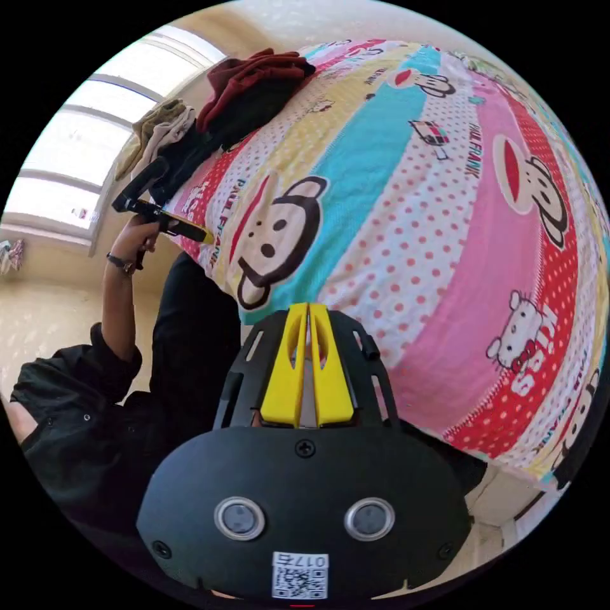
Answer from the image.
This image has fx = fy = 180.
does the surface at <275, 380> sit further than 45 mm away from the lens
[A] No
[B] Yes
B

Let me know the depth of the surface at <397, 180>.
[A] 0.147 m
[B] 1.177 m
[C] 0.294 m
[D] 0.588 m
A

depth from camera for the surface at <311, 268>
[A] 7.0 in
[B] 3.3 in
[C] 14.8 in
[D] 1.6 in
A

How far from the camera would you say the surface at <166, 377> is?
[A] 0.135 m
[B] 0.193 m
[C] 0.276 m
C

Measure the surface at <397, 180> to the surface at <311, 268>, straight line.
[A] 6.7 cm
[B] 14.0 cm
B

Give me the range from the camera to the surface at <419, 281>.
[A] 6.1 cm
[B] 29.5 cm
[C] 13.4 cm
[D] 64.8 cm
C

